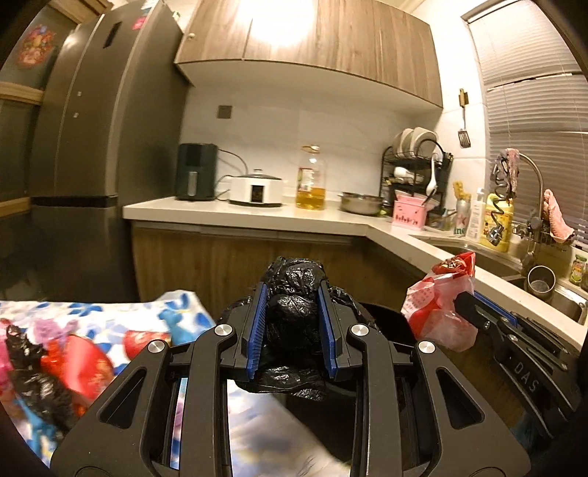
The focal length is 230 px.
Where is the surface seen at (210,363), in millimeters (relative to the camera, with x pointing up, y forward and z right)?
(-42, 61, -26)

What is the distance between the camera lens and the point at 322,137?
4.288 ft

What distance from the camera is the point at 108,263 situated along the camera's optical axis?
2.127 feet

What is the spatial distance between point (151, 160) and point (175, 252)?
19.77 inches

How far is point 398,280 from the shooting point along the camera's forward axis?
0.62 m

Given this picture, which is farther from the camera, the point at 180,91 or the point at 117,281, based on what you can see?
the point at 180,91

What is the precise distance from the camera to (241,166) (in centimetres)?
127.2

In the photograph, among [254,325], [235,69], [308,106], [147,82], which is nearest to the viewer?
[254,325]

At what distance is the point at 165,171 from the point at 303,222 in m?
0.85

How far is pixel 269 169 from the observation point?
4.292 ft

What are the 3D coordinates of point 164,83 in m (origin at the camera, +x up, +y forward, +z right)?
(0.758, 0.800, -0.640)

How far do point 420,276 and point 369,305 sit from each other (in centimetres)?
23.5

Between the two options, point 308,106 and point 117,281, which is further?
point 308,106

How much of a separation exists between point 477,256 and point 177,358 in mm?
1000

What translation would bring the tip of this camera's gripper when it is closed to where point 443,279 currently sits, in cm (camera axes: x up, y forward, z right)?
(-0.2, 1.7, 12.2)

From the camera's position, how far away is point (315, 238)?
850 millimetres

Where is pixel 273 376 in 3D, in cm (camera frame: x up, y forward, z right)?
(-7.5, 10.0, -0.9)

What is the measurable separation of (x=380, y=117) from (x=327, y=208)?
77.0 centimetres

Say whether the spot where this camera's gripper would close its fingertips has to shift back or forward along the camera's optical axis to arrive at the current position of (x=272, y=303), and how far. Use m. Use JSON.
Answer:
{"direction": "back", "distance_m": 0.022}

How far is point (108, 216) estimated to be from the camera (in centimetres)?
62.6

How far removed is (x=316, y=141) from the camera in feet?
4.29

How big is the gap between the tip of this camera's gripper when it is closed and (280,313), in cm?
2.6

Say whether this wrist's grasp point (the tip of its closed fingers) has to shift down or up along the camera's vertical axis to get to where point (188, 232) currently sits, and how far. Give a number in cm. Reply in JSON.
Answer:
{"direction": "up", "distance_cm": 3.8}

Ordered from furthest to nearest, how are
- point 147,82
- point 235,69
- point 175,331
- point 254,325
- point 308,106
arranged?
point 308,106 → point 235,69 → point 147,82 → point 175,331 → point 254,325

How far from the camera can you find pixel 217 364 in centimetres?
6.2

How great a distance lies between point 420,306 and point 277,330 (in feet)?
0.45

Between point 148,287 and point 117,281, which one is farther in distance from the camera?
point 148,287
